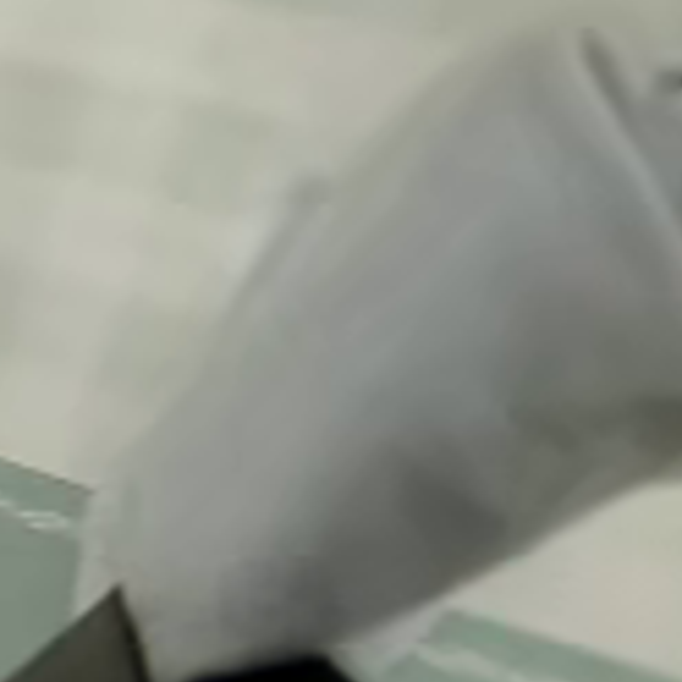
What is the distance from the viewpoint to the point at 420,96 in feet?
1.477

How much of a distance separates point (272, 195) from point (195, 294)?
4.8 cm

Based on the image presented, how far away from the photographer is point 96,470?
493 mm

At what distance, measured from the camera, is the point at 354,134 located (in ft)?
1.505

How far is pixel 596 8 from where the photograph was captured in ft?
1.434

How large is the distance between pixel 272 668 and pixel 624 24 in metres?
0.333

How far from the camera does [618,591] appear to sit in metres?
0.454

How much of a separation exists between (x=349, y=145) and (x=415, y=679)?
197mm

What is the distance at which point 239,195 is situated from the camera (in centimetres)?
47.2

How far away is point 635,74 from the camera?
1.426 ft

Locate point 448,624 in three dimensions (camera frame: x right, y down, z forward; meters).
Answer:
(0.039, 0.104, 0.469)

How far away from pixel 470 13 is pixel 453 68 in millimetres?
19

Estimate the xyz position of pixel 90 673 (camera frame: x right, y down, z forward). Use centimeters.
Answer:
(-3.0, 4.0, 14.8)

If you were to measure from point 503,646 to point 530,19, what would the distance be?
0.721 ft

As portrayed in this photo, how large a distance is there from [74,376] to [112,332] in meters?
0.025

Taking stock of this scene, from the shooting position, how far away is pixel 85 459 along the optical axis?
49.5 cm

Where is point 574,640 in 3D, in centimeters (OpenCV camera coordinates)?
(8.1, 10.6, 45.8)

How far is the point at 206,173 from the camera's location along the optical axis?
475mm
